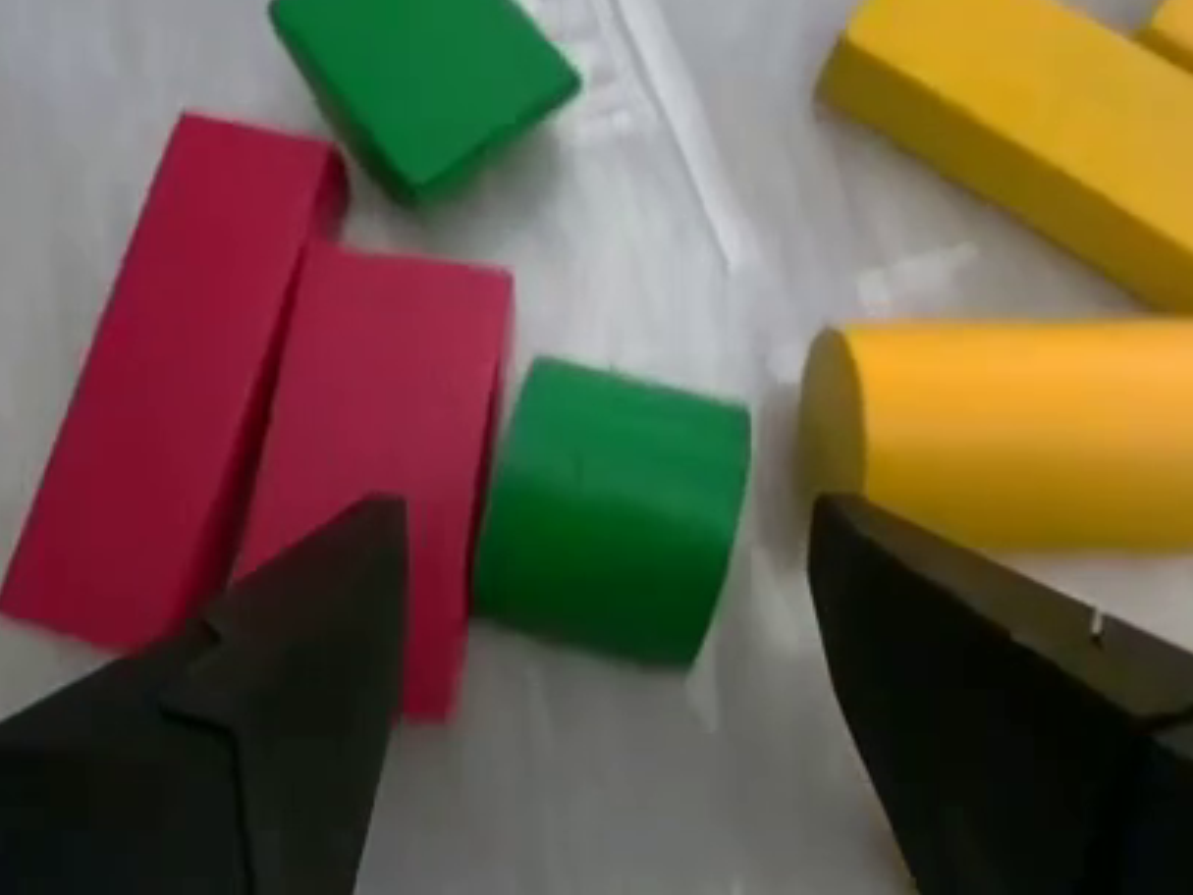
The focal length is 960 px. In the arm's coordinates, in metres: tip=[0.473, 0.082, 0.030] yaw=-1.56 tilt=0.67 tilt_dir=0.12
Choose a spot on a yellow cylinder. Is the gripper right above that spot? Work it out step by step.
Yellow cylinder: at (1106, 431)
Going straight down, the gripper lands at: (603, 538)
Offset right in the image ≈ 0.057 m
Offset up in the image ≈ 0.011 m
Image right, in the arm's axes = (cos(yaw), sin(yaw)) = (cos(-1.56), sin(-1.56)) = (0.011, -1.000)
Image up, in the arm's axes = (-sin(yaw), cos(yaw)) = (1.000, 0.011)
Move = offset right · image right + offset up · image up = 0.057 · (0.011, -1.000) + 0.011 · (1.000, 0.011) = (0.012, -0.057) m
Target = tip + move = (0.473, 0.082) + (0.012, -0.057) = (0.485, 0.025) m
Distance to move = √(0.012² + (-0.057)²) = 0.058 m
Lined up (within 0.02 m)? 0.058 ≥ 0.02, so no
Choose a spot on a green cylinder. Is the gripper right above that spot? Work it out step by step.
Green cylinder: at (611, 504)
Going straight down, the gripper lands at: (603, 538)
Offset right in the image ≈ 0.001 m
Offset up in the image ≈ 0.004 m
Image right, in the arm's axes = (cos(yaw), sin(yaw)) = (cos(-1.56), sin(-1.56)) = (0.011, -1.000)
Image up, in the arm's axes = (-sin(yaw), cos(yaw)) = (1.000, 0.011)
Move = offset right · image right + offset up · image up = 0.001 · (0.011, -1.000) + 0.004 · (1.000, 0.011) = (0.004, -0.001) m
Target = tip + move = (0.473, 0.082) + (0.004, -0.001) = (0.477, 0.081) m
Distance to move = √(0.004² + (-0.001)²) = 0.004 m
Lined up (within 0.02 m)? 0.004 < 0.02, so yes
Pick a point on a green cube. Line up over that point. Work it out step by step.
Green cube: at (422, 45)
Going straight down, the gripper lands at: (603, 538)
Offset right in the image ≈ -0.023 m
Offset up in the image ≈ 0.069 m
Image right, in the arm's axes = (cos(yaw), sin(yaw)) = (cos(-1.56), sin(-1.56)) = (0.011, -1.000)
Image up, in the arm's axes = (-sin(yaw), cos(yaw)) = (1.000, 0.011)
Move = offset right · image right + offset up · image up = -0.023 · (0.011, -1.000) + 0.069 · (1.000, 0.011) = (0.069, 0.024) m
Target = tip + move = (0.473, 0.082) + (0.069, 0.024) = (0.542, 0.106) m
Distance to move = √(0.069² + 0.024²) = 0.073 m
Lined up before moving (within 0.02 m)? 0.073 ≥ 0.02, so no
